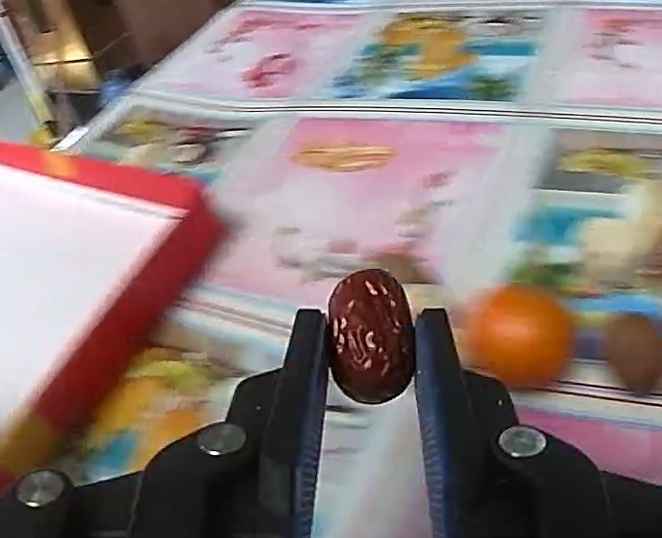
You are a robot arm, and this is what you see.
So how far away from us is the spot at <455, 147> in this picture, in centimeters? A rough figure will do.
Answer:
About 28 cm
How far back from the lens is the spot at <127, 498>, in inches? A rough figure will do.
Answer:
About 3 in
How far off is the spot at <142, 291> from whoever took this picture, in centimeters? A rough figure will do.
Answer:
About 23 cm
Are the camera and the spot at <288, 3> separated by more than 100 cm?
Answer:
Nope
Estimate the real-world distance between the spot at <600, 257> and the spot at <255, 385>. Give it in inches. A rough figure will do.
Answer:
About 5 in
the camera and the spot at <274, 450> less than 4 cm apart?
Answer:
Nope
